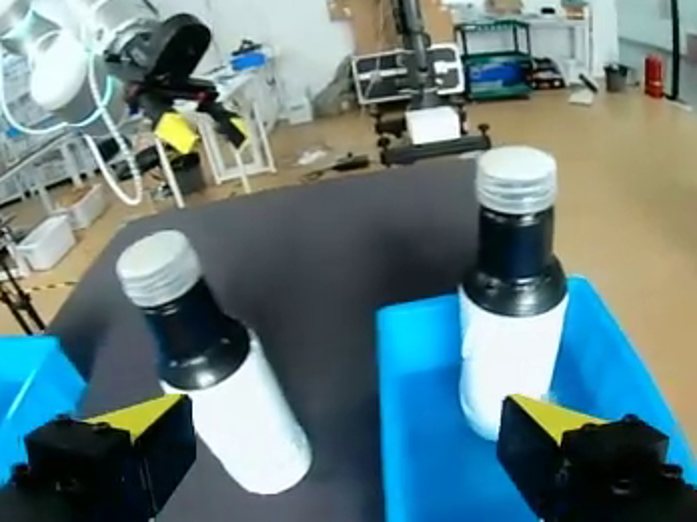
The camera sees pixel column 295, row 205 at a depth of 0.662 metres.
From where the picture was taken, pixel column 299, row 463 is about 0.279 metres away.
The segment joining pixel column 635, row 27 and pixel column 281, row 255 has a length of 4.775 metres.
The distance between the lens and pixel column 567, row 137 is 2.585 metres.
Looking through the camera, pixel column 281, row 255 is about 0.548 metres away.
From where the picture was taken, pixel column 635, row 27 is about 3.200 metres away.
The depth gap between pixel column 411, row 361 and the farther pixel column 509, row 99 is 3.144 metres.
